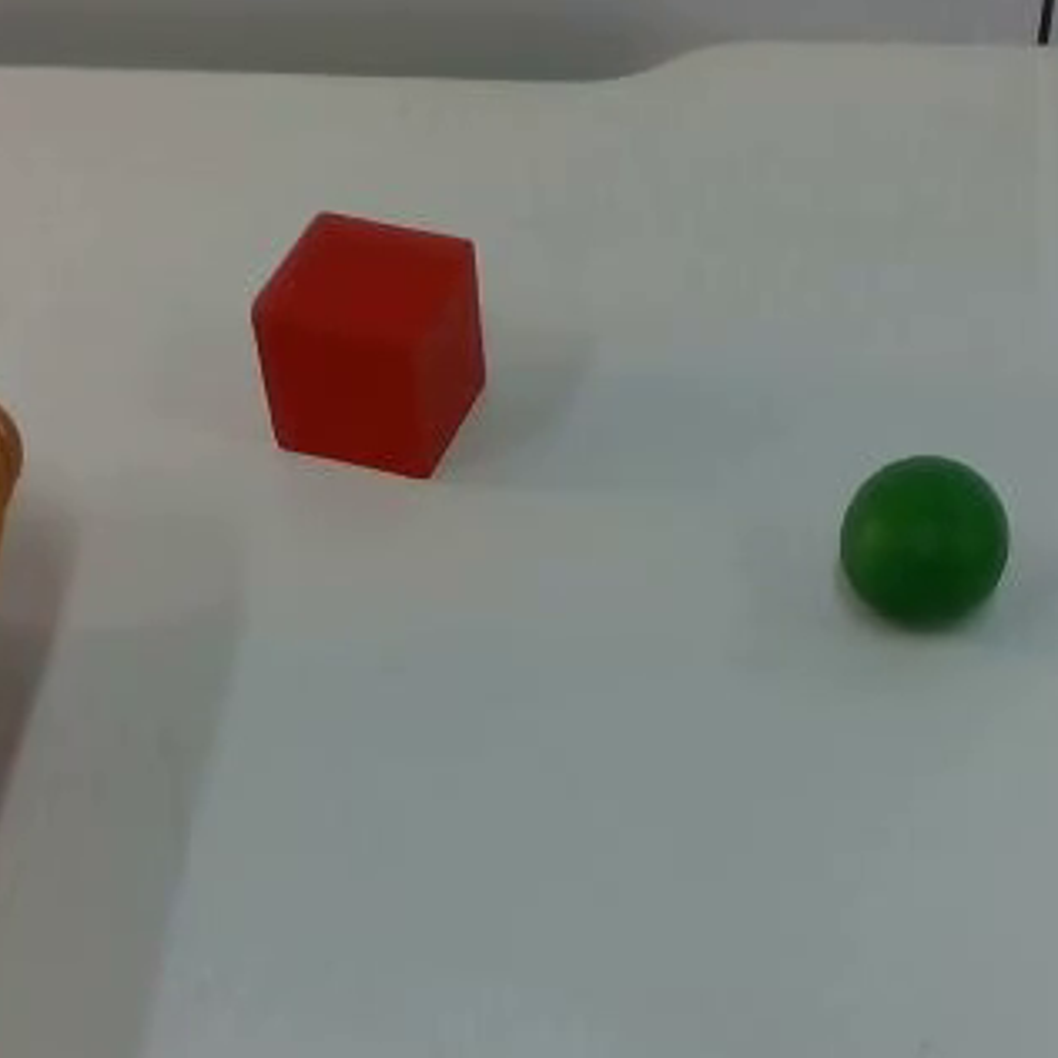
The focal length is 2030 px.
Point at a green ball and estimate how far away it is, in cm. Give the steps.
Pixel: (929, 544)
Edge pixels: (924, 457), (924, 631)
Size in the image = 631 - 457 = 174 px
Real size: about 4.4 cm
Distance from the camera = focal length * real size / size in the image = 2030 * 4.4 / 174 = 51.3 cm
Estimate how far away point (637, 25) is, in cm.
74.4
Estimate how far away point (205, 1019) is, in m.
0.462
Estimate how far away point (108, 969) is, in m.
0.471
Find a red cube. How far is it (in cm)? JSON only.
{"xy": [366, 346], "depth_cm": 54.9}
